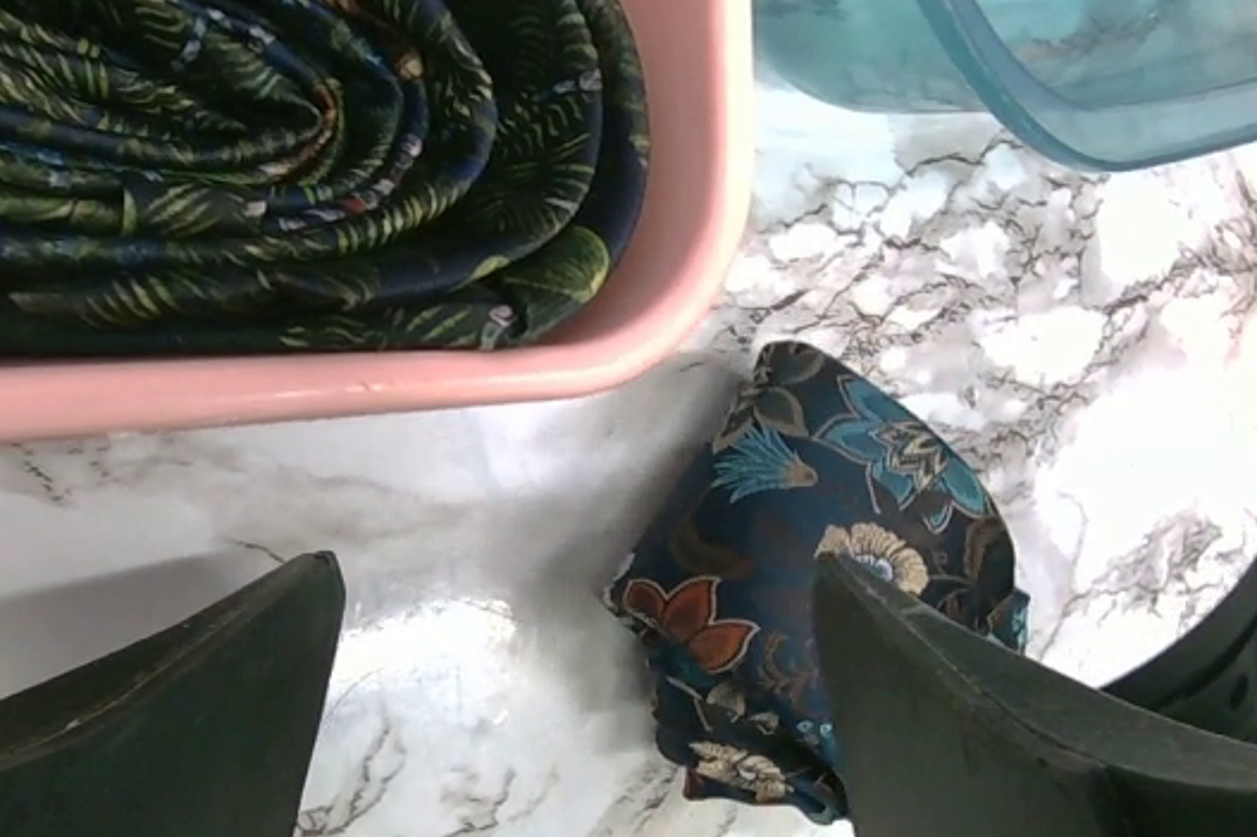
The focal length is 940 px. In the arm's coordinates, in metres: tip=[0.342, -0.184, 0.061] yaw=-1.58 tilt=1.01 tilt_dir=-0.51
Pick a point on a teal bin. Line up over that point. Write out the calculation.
Teal bin: at (1141, 20)
Spot straight below the gripper: (444, 548)
Gap right in the image ~ 0.272 m
Gap up in the image ~ 0.169 m
Image right, in the arm's axes = (cos(yaw), sin(yaw)) = (cos(-1.58), sin(-1.58)) = (-0.009, -1.000)
Image up, in the arm's axes = (-sin(yaw), cos(yaw)) = (1.000, -0.009)
Move = gap right * image right + gap up * image up = 0.272 * (-0.009, -1.000) + 0.169 * (1.000, -0.009) = (0.167, -0.274) m
Goal = tip + move = (0.342, -0.184) + (0.167, -0.274) = (0.509, -0.458) m
Length of the move = sqrt(0.167**2 + (-0.274)**2) = 0.321 m
Already lined up (within 0.02 m)? 0.321 >= 0.02, so no
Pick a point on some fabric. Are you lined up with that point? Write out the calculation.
Fabric: at (819, 466)
Spot straight below the gripper: (444, 548)
Gap right in the image ~ 0.059 m
Gap up in the image ~ 0.017 m
Image right, in the arm's axes = (cos(yaw), sin(yaw)) = (cos(-1.58), sin(-1.58)) = (-0.009, -1.000)
Image up, in the arm's axes = (-sin(yaw), cos(yaw)) = (1.000, -0.009)
Move = gap right * image right + gap up * image up = 0.059 * (-0.009, -1.000) + 0.017 * (1.000, -0.009) = (0.016, -0.059) m
Goal = tip + move = (0.342, -0.184) + (0.016, -0.059) = (0.358, -0.243) m
Length of the move = sqrt(0.016**2 + (-0.059)**2) = 0.061 m
Lined up (within 0.02 m)? 0.061 >= 0.02, so no
